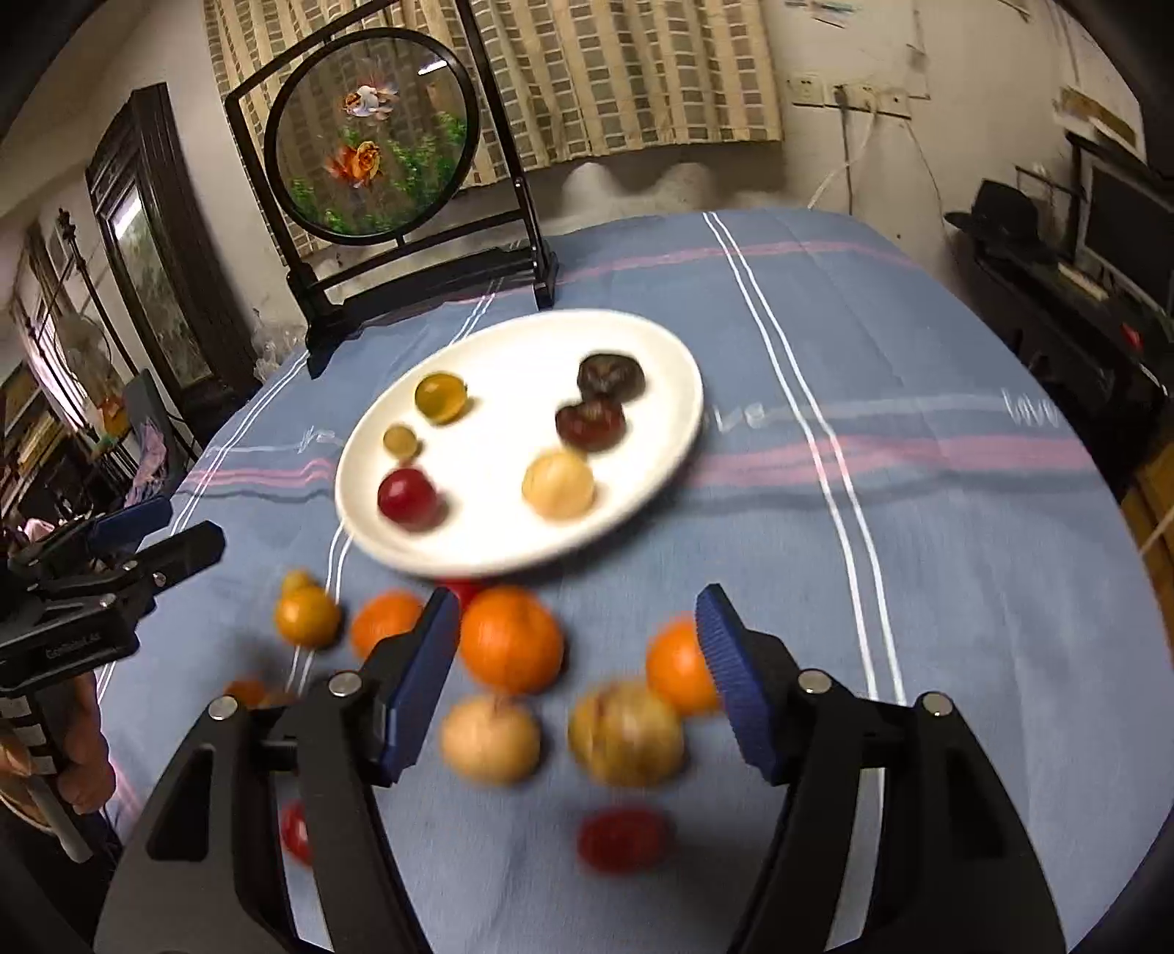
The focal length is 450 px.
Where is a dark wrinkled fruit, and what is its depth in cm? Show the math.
Pixel: (605, 376)
Edge pixels: (578, 374), (644, 380)
Span in pixels = sqrt((644 - 578)^2 + (380 - 374)^2) = 66 px
Actual span: about 4.5 cm
Distance from the camera = focal length * actual span / span in pixels = 450 * 4.5 / 66 = 30.7 cm
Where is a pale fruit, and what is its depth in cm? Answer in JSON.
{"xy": [491, 740], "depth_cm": 14.9}
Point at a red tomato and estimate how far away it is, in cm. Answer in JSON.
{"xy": [617, 839], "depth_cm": 11.5}
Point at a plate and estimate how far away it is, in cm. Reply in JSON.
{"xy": [519, 369], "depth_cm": 36.4}
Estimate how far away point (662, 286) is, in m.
0.42
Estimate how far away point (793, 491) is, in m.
0.22
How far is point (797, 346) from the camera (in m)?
0.30
